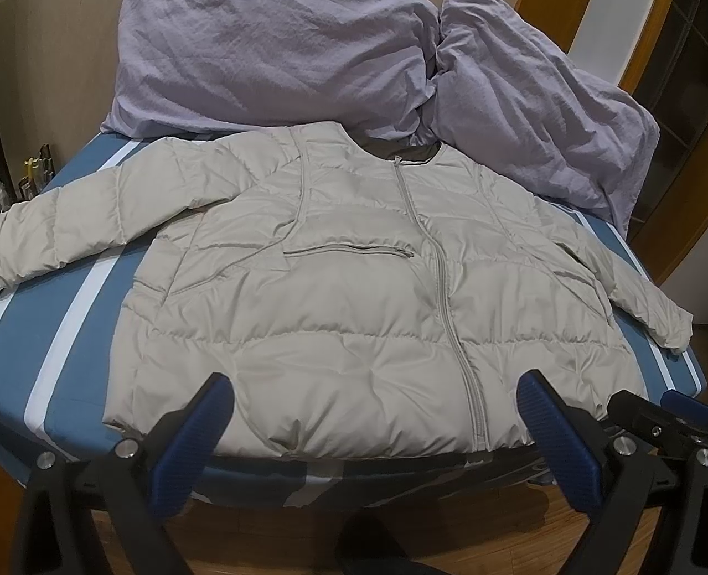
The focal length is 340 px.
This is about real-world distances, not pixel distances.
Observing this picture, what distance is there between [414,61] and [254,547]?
3.965ft

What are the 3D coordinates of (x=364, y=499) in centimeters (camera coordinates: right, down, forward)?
(0.7, 20.8, 28.7)

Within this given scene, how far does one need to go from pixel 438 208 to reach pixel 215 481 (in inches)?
16.83

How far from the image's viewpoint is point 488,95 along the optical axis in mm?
516

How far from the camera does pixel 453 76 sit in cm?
51.2

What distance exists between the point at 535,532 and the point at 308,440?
3.778 ft

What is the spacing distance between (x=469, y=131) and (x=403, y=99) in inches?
5.42

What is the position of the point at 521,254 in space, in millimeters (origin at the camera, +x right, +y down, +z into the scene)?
(214, -42, 399)

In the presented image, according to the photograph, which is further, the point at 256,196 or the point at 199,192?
the point at 256,196

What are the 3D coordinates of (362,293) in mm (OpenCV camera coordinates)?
(7, 5, 283)

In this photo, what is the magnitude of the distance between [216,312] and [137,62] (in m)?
0.530

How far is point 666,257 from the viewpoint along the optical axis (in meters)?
1.164

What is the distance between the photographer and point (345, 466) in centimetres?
23.1

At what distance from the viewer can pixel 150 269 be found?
287mm

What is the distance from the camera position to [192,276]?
286mm

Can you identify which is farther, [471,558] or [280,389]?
[471,558]

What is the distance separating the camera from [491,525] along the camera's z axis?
2.728ft

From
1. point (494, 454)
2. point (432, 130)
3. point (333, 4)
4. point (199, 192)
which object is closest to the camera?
point (494, 454)

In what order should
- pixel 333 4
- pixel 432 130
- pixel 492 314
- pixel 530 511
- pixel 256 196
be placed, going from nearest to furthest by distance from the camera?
pixel 492 314
pixel 256 196
pixel 333 4
pixel 432 130
pixel 530 511

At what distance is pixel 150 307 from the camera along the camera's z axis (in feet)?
0.836

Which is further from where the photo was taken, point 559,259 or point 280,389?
point 559,259

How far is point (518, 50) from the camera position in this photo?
466mm

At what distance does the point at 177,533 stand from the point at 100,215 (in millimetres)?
865
